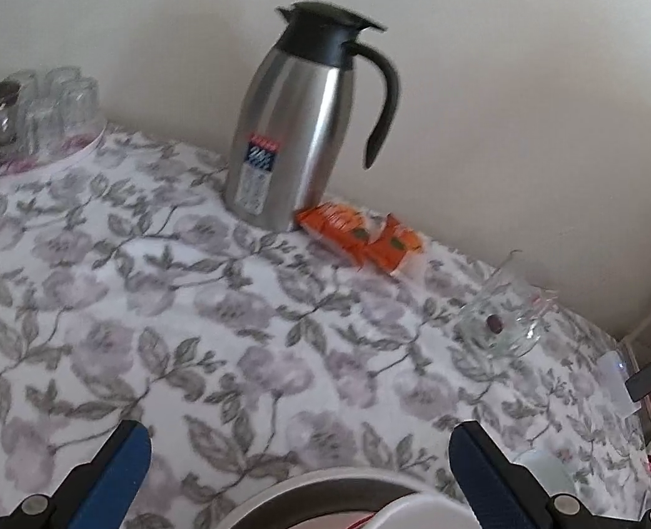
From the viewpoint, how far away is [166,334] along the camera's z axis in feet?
1.04

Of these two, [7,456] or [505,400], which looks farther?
[505,400]

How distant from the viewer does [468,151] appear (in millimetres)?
523

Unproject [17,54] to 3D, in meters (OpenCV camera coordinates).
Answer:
(-0.569, -0.440, 0.479)

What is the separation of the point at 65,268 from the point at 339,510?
0.34 meters

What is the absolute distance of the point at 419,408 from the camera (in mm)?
349

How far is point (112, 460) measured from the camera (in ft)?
0.25

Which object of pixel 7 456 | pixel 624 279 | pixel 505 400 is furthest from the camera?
pixel 624 279

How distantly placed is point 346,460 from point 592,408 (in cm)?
41.3

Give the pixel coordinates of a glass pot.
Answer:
(12,115)

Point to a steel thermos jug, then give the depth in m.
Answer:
[299, 119], 0.388 m

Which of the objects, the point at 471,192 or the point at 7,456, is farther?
the point at 471,192

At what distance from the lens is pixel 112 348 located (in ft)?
0.94

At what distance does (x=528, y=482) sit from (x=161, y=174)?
0.53 metres

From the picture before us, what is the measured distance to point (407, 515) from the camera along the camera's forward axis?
0.15 m

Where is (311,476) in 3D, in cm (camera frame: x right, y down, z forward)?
(-0.7, 12.8, 20.8)

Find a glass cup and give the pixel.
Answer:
[501,319]

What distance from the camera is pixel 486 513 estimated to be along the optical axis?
0.257ft

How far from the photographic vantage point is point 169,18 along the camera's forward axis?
0.46 meters

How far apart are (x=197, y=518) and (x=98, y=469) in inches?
7.79
